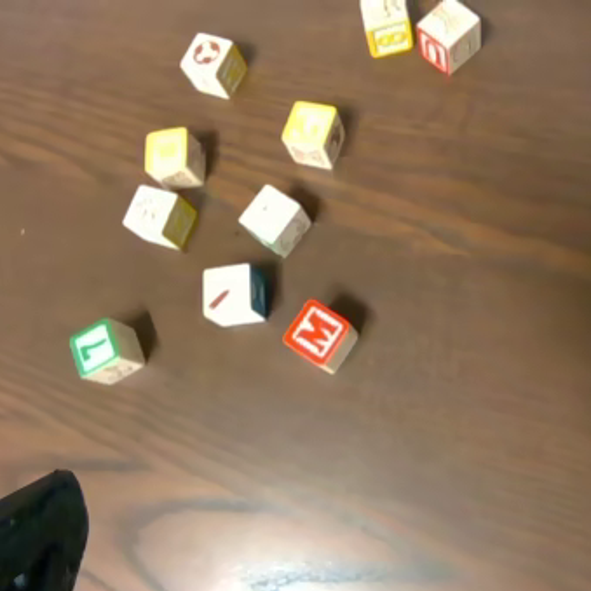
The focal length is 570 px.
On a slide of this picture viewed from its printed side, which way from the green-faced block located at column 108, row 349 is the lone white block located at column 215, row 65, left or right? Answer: Right.
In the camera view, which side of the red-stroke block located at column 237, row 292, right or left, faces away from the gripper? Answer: Left.
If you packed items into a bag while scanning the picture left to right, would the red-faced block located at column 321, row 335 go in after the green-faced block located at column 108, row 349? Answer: Yes.
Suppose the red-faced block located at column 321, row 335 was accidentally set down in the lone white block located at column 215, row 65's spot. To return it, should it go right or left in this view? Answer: Right.
